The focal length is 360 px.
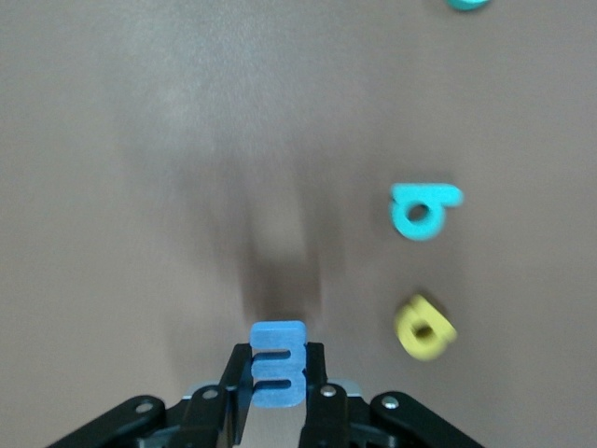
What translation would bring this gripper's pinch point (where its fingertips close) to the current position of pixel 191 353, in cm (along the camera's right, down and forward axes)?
(-4.5, 0.1, 1.7)

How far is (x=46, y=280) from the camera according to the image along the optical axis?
17.1 centimetres

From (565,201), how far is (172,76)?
7.79 inches

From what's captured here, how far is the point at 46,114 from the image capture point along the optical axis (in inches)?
6.25

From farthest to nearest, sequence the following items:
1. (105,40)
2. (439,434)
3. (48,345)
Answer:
(48,345) → (105,40) → (439,434)

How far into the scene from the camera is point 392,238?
0.177 metres

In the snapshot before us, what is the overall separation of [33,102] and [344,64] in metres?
0.139

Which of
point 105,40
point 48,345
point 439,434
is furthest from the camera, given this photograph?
point 48,345

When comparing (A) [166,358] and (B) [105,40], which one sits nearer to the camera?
(B) [105,40]

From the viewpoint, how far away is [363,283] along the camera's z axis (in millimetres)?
180

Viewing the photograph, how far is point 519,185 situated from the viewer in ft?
0.579

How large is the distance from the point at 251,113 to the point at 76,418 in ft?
0.582

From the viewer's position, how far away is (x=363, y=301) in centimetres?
18.2

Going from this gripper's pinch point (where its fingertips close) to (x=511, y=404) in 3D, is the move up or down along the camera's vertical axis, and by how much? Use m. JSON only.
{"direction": "down", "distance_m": 0.035}

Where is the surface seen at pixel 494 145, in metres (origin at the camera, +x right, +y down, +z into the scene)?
(0.093, -0.040, 0.172)

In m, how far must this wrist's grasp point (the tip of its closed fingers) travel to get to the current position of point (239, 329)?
0.029

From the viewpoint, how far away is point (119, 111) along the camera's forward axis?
0.160 m

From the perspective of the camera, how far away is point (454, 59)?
16.4 centimetres

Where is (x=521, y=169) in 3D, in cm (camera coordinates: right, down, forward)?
(10.8, -2.9, 17.5)

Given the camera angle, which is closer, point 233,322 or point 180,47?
point 180,47

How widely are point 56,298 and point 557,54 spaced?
264 mm

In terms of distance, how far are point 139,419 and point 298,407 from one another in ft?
0.345

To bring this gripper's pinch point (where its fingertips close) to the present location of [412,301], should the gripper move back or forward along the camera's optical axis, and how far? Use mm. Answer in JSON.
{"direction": "forward", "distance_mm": 19}

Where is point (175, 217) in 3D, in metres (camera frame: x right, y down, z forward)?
(-0.059, -0.005, 0.170)

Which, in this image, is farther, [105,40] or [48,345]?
[48,345]

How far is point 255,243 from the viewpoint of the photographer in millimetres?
174

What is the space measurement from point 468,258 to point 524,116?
73 mm
